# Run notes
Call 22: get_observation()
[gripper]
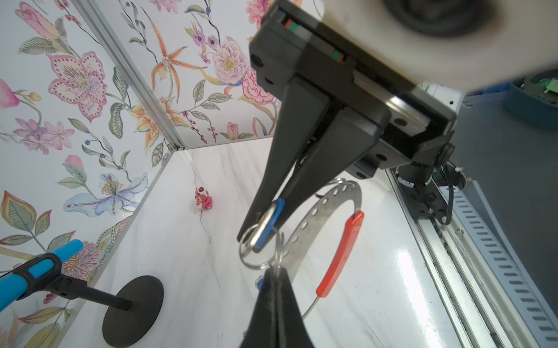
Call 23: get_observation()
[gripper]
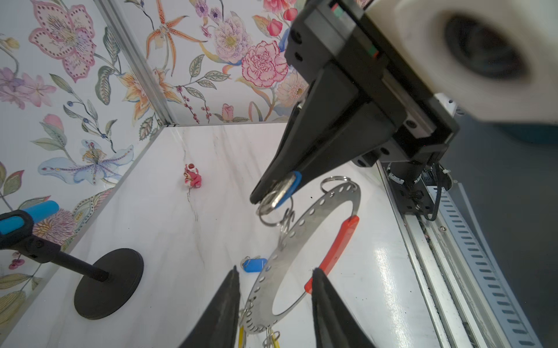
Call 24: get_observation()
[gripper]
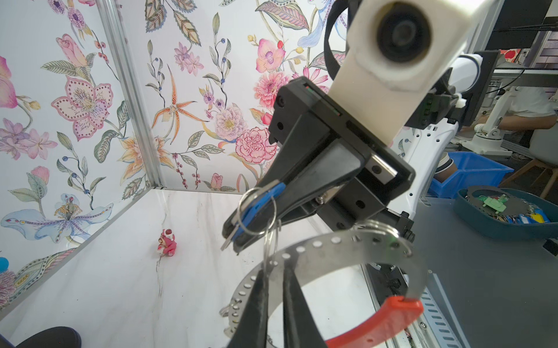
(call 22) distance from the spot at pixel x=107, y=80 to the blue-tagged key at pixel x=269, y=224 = 76 centimetres
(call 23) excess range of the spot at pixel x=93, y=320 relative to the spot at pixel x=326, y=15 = 25 centimetres
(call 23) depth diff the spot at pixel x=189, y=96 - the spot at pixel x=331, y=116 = 64 centimetres
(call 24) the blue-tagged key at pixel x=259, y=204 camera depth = 8 centimetres
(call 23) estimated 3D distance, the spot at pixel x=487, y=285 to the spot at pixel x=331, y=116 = 44 centimetres
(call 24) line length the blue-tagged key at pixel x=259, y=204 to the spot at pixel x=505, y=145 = 145 centimetres
